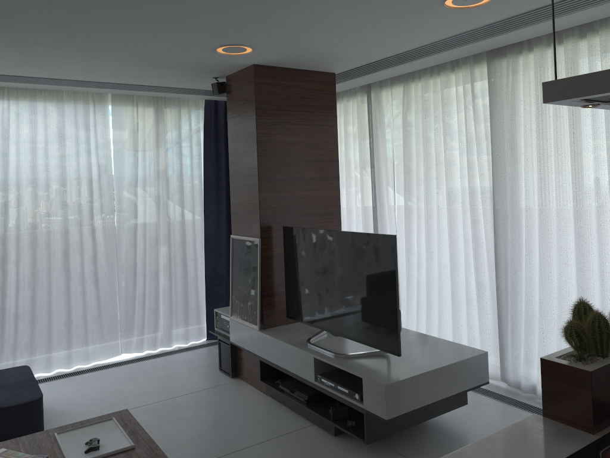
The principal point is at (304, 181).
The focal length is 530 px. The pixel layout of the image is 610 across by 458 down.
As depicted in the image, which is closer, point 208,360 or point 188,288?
point 208,360

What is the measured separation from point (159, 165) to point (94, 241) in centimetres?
97

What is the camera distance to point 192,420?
366 centimetres

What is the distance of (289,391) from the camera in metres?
3.66

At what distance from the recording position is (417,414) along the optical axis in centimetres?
321

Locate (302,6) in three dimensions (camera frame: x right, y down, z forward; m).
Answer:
(-0.01, -0.94, 2.82)

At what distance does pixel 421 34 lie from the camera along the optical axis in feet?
11.3

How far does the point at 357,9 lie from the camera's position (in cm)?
290

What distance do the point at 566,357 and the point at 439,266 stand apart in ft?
8.83

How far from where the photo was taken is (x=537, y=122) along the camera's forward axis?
3.67 metres

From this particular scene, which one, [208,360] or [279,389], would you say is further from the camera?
[208,360]

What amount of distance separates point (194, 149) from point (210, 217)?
29.0 inches

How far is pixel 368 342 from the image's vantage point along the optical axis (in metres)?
3.26

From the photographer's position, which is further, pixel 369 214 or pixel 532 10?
pixel 369 214

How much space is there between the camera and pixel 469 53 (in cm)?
402

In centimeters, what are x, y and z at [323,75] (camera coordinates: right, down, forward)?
(16, -90, 444)

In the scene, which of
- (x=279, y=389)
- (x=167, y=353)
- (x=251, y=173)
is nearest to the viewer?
(x=279, y=389)

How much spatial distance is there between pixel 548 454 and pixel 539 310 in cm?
233

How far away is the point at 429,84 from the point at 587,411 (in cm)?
330

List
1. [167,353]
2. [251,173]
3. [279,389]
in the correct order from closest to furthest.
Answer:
[279,389] < [251,173] < [167,353]

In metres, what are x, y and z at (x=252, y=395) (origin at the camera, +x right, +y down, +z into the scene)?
(-0.40, 1.64, 4.05)

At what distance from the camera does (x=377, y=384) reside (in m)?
2.89

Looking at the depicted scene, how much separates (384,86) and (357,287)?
7.75 ft
